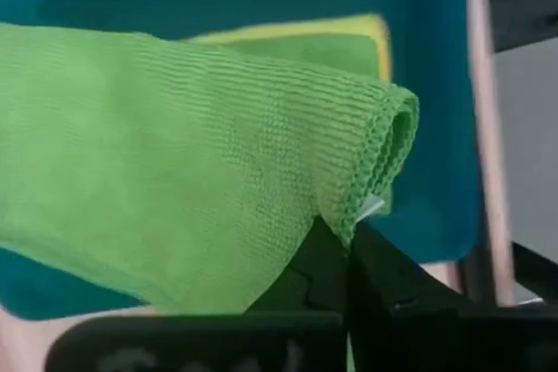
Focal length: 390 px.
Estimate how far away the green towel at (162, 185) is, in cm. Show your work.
Actual span ≈ 8.4 cm
Opposite edges: (141, 296), (189, 43)
Span in pixels = √((189 - 141)² + (296 - 43)²) = 258 px
Distance from the camera = focal length · actual span / span in pixels = 390 · 8.4 / 258 = 12.7 cm
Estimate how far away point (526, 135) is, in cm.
100.5
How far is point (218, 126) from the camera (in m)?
0.12
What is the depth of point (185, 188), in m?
0.12
